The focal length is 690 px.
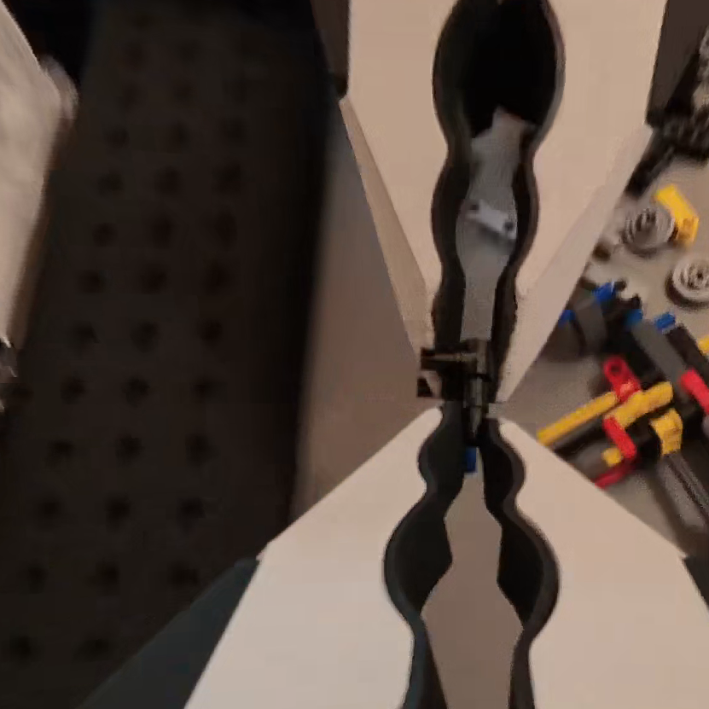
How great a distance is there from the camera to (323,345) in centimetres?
26.9

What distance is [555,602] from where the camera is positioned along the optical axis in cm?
8.0

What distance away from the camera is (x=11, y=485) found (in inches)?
9.62

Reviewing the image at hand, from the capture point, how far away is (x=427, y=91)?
15.2 centimetres

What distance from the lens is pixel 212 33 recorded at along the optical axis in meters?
0.325

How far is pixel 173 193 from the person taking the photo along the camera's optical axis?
290 millimetres

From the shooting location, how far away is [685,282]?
24.4cm

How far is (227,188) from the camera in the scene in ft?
0.937

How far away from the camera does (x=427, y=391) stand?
0.527 ft

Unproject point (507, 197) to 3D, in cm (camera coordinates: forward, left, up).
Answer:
(28.4, -6.4, 5.9)
